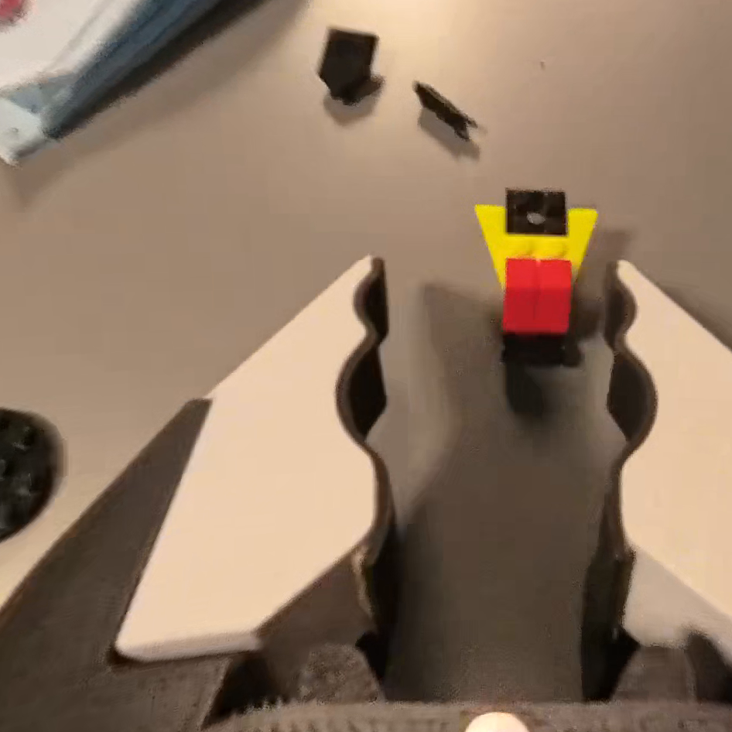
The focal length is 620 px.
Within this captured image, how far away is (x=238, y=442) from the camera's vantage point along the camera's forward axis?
0.301 feet

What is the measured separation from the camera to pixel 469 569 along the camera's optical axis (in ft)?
0.475

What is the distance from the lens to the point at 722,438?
0.078 m

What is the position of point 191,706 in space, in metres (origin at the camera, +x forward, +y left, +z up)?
(0.064, 0.014, -0.031)

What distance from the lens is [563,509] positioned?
14.4cm

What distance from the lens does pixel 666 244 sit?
160 millimetres

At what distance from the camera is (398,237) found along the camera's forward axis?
0.574 feet

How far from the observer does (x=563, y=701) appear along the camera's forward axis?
0.132 metres

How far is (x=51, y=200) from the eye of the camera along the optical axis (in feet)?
0.644

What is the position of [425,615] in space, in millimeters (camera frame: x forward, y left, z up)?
(143, -16, -55)

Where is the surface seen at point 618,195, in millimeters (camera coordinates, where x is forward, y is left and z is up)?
(167, -75, 50)

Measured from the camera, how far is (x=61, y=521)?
0.543 ft
